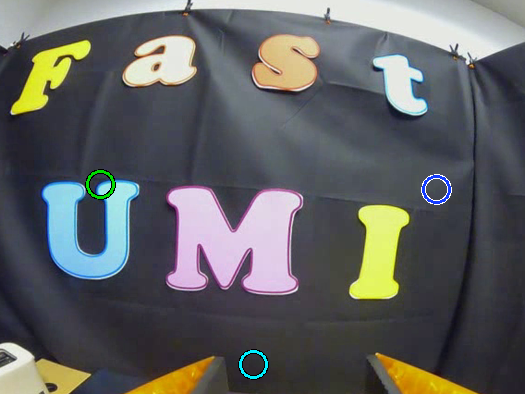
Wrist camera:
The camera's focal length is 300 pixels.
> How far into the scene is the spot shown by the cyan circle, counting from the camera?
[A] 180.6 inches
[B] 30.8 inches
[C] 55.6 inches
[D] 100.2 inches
B
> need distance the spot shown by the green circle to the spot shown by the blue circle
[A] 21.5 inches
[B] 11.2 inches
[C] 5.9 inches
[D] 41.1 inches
D
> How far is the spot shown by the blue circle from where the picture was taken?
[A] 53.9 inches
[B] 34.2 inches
B
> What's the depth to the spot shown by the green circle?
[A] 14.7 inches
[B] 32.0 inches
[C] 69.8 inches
B
